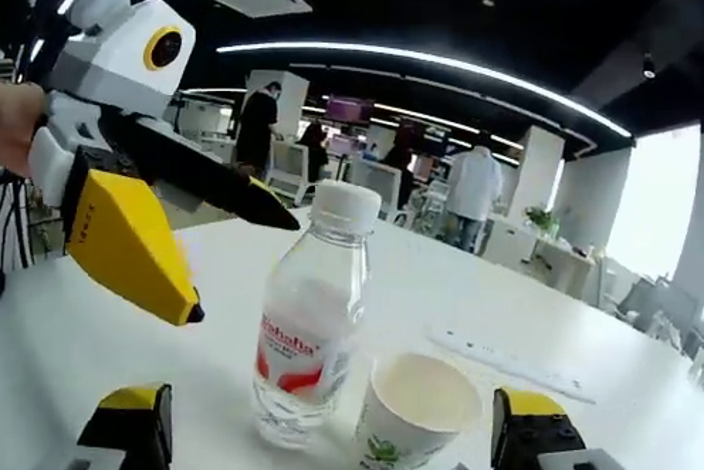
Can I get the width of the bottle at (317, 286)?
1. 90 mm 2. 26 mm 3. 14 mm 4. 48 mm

4. 48 mm

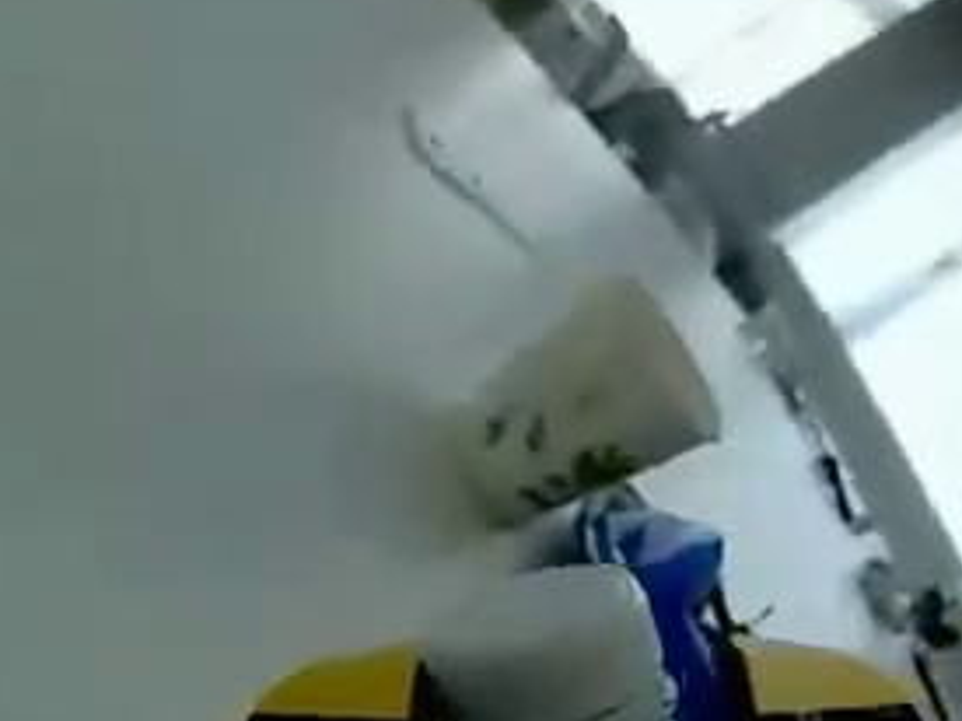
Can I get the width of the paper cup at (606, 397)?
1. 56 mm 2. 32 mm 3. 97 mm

1. 56 mm

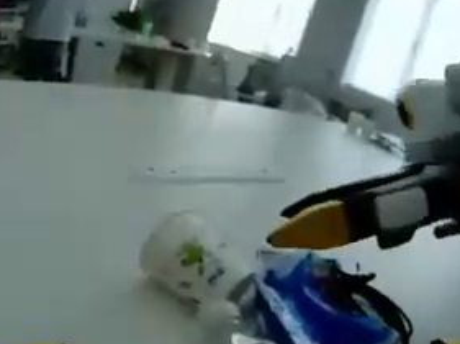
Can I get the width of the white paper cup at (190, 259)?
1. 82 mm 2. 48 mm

1. 82 mm

